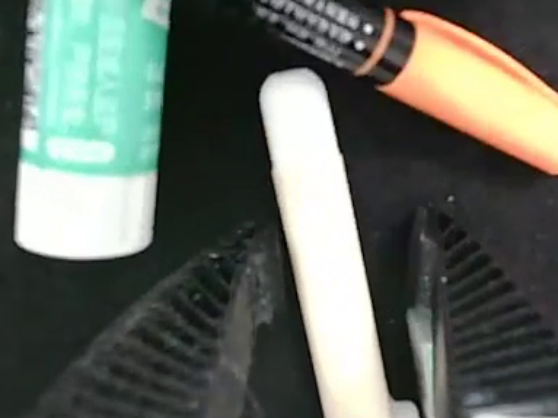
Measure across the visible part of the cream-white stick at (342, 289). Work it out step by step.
True span ≈ 1.3 cm
Edge pixels: (298, 299), (367, 285)
Span in pixels = sqrt((367 - 298)^2 + (299 - 285)^2) = 70 px
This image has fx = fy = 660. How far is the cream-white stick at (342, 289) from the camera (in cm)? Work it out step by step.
Depth = focal length * true span / span in pixels = 660 * 1.3 / 70 = 12.3 cm
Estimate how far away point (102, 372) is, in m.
0.092
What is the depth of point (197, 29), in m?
0.119
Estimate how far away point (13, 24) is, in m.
0.115
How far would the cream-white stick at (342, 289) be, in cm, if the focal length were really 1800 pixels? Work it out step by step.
Depth = focal length * true span / span in pixels = 1800 * 1.3 / 70 = 33.4 cm
